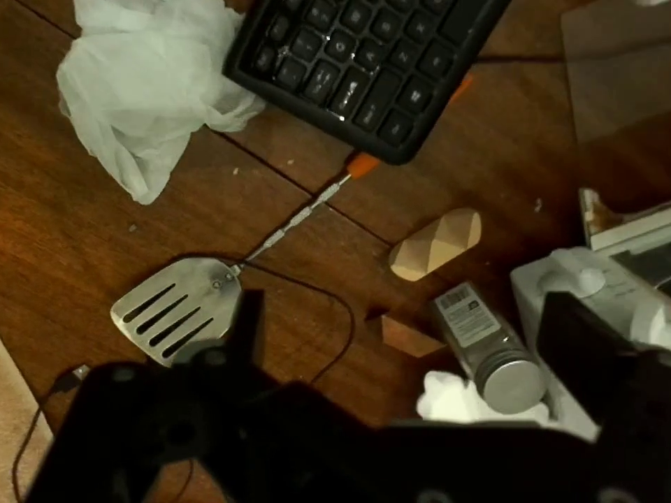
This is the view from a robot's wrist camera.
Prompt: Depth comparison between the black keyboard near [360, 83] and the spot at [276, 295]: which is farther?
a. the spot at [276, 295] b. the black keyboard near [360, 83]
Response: a

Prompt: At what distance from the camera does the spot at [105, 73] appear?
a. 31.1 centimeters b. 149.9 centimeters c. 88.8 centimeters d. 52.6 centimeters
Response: a

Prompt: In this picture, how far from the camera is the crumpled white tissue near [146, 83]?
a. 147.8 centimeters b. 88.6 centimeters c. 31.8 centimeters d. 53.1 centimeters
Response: c

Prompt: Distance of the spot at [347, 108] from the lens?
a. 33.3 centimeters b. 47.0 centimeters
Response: a

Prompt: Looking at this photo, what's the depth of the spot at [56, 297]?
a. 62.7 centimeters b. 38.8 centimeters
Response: b

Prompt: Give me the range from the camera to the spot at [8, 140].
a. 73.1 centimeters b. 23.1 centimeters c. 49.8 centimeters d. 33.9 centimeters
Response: d

